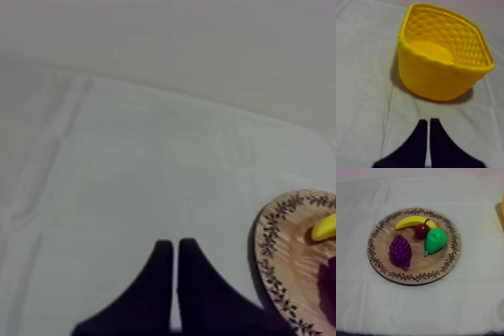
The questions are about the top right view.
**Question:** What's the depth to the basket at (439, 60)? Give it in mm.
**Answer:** 238

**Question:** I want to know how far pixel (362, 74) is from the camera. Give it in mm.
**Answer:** 322

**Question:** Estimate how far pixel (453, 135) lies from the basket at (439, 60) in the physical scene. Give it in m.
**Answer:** 0.133

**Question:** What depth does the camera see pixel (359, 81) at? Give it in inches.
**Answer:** 12.2

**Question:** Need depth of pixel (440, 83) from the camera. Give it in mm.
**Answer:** 275

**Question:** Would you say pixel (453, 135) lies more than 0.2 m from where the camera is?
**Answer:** Yes

